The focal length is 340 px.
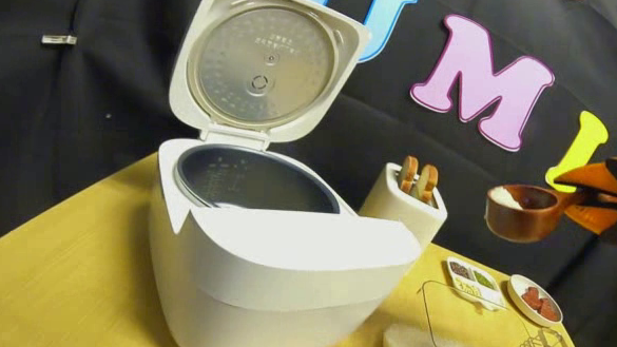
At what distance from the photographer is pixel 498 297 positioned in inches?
25.23

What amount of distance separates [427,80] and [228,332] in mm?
775

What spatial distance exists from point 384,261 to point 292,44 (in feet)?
1.091

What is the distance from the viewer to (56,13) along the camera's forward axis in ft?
1.958

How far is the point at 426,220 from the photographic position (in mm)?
549

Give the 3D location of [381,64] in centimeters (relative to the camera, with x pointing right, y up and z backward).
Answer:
(18.3, 30.5, -78.1)

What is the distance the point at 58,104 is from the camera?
2.437ft

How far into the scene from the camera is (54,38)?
0.627 metres

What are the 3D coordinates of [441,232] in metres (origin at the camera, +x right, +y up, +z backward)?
(0.383, -0.179, -0.898)

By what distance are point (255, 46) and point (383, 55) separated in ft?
1.514

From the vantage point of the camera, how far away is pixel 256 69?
0.435m

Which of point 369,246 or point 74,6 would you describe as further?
point 74,6

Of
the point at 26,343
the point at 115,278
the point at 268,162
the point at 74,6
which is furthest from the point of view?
the point at 74,6

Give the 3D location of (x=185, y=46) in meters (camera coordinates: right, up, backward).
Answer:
(-0.145, 0.182, -0.370)

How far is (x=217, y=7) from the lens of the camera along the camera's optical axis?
356 millimetres

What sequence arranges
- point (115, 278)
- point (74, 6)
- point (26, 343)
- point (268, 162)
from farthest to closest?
point (74, 6)
point (268, 162)
point (115, 278)
point (26, 343)

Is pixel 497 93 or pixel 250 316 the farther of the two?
pixel 497 93

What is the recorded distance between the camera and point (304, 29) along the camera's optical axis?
16.29 inches

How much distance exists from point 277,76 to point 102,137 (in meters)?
0.668

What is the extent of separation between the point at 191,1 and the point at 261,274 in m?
0.806

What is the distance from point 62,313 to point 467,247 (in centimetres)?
98.7

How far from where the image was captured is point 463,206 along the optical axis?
87.4cm

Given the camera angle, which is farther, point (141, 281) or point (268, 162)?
point (268, 162)
